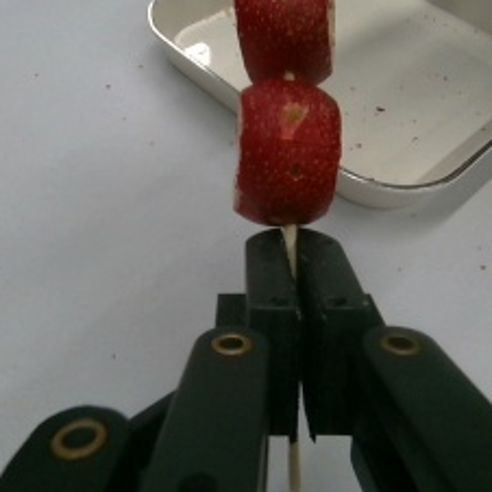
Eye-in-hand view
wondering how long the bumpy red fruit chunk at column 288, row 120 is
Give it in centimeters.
Roughly 2.5 cm.

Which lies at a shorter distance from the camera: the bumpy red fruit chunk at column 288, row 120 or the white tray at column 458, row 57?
The bumpy red fruit chunk, by the look of it.

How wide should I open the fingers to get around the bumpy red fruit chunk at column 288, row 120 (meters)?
Around 0.017 m, I'd say.

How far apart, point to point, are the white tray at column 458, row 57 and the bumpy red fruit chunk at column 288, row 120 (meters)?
Straight line: 0.183 m.

